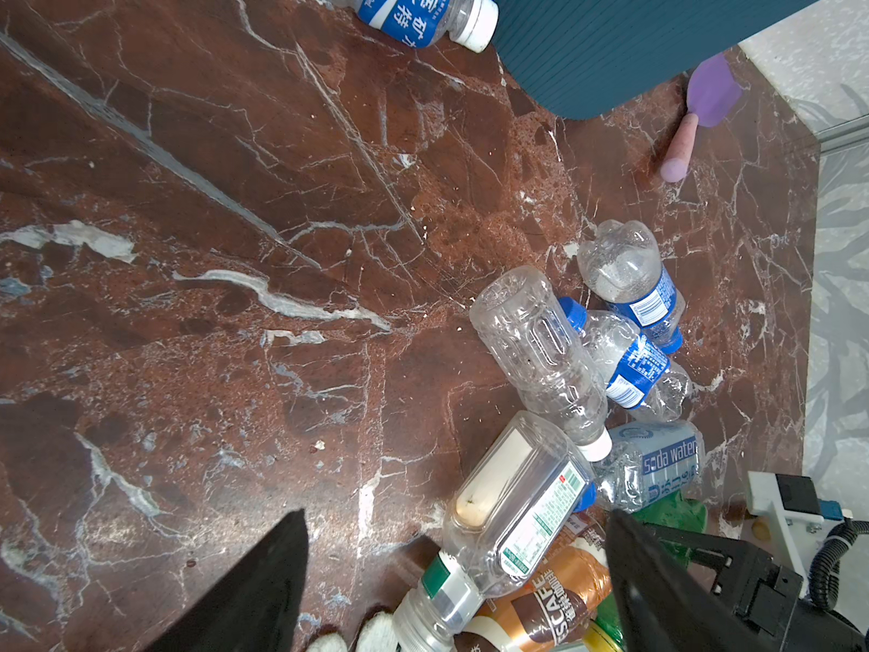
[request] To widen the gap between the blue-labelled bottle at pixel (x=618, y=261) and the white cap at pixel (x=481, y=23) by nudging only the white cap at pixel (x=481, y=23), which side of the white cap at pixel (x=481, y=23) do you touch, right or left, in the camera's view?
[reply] right
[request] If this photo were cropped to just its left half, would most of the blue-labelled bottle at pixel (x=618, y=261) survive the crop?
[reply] no
